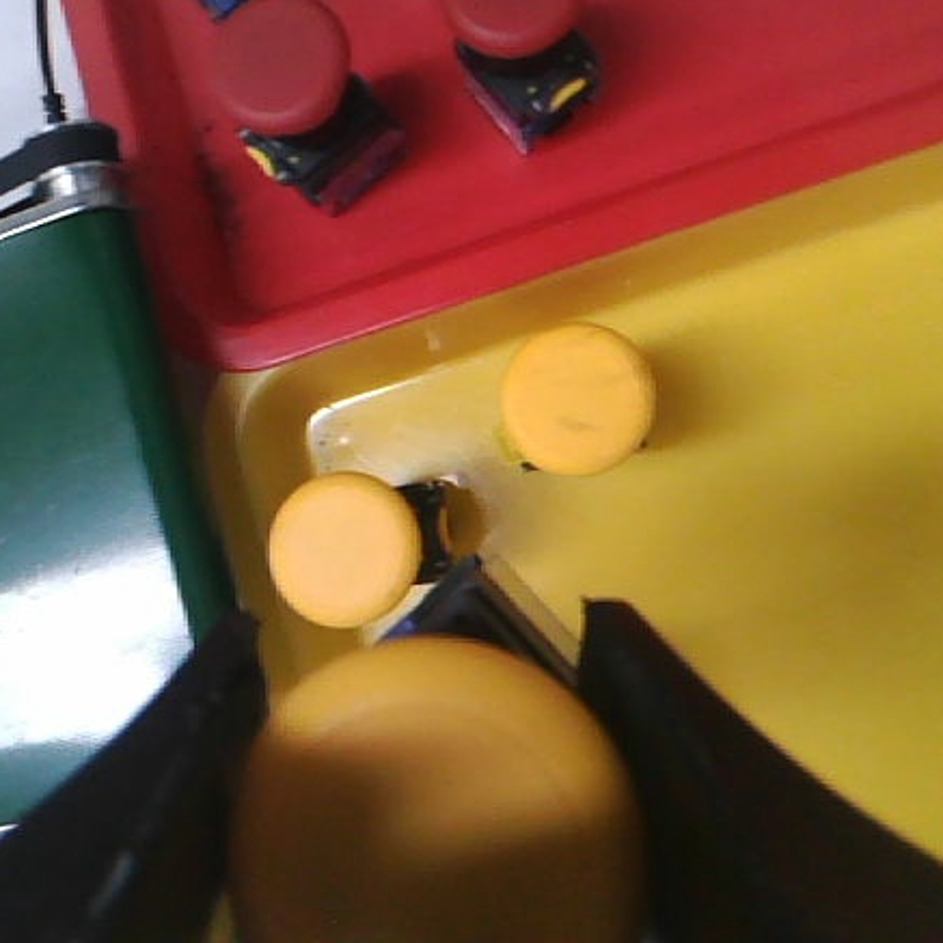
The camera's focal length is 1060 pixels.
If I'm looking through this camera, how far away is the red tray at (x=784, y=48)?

32.9 cm

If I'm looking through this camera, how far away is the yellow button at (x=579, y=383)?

25.6 cm

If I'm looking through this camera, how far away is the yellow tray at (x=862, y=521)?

31.4 cm

